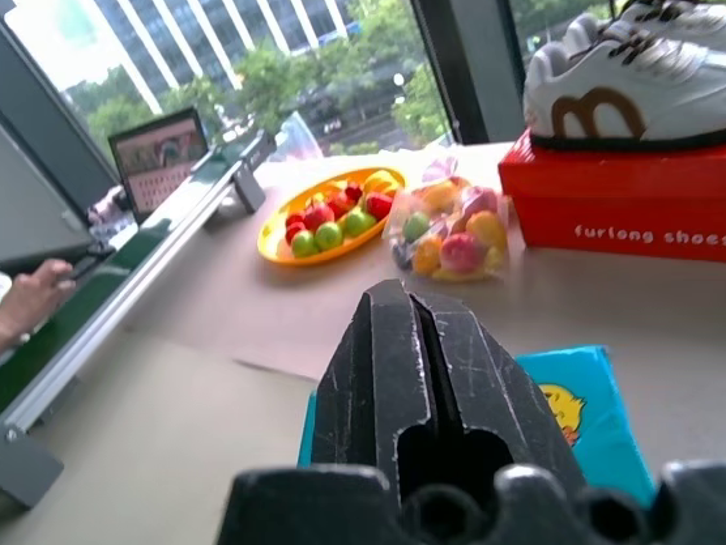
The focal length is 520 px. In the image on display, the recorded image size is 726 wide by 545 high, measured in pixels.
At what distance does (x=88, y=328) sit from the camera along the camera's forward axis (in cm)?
53.9

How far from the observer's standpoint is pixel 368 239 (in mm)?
578

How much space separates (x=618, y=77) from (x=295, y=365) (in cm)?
33.2

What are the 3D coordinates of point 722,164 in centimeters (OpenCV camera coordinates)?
(22.4, -6.8, 31.5)

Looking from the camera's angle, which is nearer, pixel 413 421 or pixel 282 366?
pixel 413 421

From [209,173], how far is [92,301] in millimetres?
290

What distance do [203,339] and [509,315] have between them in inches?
12.61

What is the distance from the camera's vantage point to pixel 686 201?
0.344 metres

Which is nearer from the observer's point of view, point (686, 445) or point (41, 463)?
point (686, 445)

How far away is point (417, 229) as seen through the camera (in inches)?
18.52

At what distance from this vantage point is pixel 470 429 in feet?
0.209

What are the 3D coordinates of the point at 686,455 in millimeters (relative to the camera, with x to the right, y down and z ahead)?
(171, 97, 265)

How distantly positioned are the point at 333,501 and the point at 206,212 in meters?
0.699

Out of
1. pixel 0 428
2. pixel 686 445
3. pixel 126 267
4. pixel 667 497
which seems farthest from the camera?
pixel 126 267

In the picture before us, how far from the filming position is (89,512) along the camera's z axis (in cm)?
41.0

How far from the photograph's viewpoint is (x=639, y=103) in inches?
13.32

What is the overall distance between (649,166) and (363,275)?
0.906 ft

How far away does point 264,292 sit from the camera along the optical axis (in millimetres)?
576

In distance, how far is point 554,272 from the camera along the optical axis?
422 millimetres

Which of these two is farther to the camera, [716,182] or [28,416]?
[28,416]

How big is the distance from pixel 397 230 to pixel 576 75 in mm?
205

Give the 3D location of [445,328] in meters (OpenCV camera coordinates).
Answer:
(0.013, 0.009, 0.079)

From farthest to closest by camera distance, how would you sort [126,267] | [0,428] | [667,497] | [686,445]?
[126,267]
[0,428]
[686,445]
[667,497]
